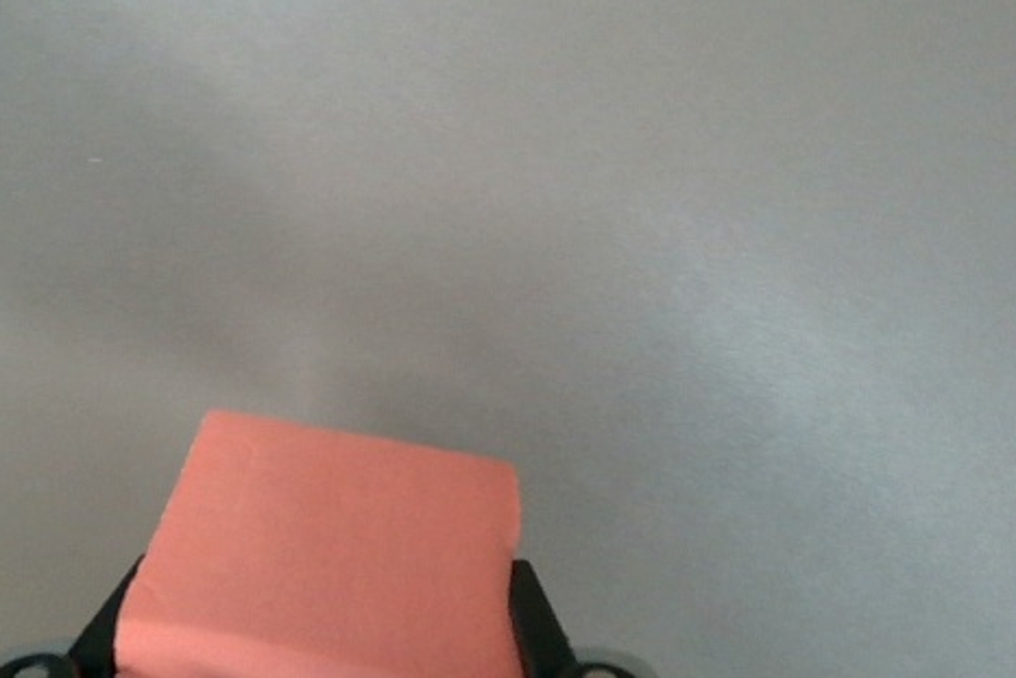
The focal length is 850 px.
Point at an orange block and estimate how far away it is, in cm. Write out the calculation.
Location: (317, 652)
Endpoints: (121, 614), (506, 614)
Apparent span = 506 − 121 = 385 px
Physical span ≈ 5.7 cm
Distance = focal length × physical span / apparent span = 850 × 5.7 / 385 = 12.6 cm
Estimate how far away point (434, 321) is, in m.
0.285
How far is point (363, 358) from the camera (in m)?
0.288
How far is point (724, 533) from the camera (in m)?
0.304
